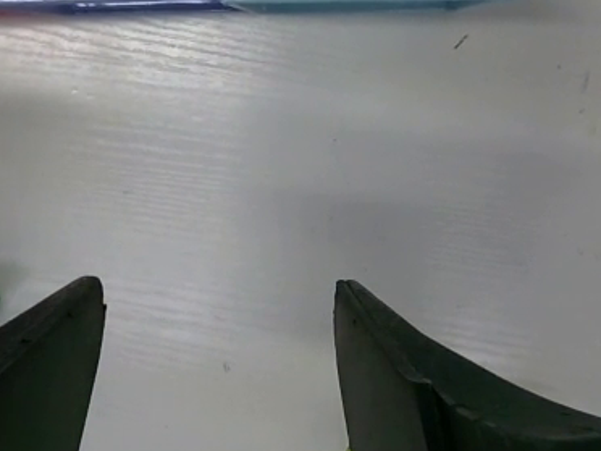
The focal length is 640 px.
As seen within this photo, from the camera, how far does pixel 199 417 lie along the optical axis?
0.280 metres

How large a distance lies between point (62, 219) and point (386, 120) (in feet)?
0.453

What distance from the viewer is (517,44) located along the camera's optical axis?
0.233m

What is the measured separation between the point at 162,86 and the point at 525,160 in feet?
0.461

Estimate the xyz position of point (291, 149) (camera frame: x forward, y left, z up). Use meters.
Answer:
(0.247, 0.004, 0.029)

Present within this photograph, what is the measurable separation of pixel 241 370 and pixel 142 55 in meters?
0.137

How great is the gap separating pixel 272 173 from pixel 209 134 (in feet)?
0.095

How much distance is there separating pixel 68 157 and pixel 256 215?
0.080 meters

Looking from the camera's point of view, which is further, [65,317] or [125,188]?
[125,188]

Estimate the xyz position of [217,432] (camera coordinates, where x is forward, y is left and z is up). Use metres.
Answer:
(0.282, 0.037, -0.092)

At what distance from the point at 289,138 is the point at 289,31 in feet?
0.131

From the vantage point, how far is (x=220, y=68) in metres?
0.239

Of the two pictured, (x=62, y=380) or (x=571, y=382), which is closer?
(x=62, y=380)

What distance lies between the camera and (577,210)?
249 millimetres

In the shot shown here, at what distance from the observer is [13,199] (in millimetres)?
257

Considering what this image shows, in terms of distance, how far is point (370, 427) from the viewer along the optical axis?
0.349 ft

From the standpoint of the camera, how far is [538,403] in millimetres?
82

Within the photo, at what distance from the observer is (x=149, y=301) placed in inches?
10.49

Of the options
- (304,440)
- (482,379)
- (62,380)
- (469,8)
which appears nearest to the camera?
(482,379)

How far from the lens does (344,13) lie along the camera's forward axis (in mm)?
233

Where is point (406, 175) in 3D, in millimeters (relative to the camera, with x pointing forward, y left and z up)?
(247, -40, 19)

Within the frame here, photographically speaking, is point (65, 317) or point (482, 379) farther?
point (65, 317)

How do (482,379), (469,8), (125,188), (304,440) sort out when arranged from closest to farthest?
1. (482,379)
2. (469,8)
3. (125,188)
4. (304,440)
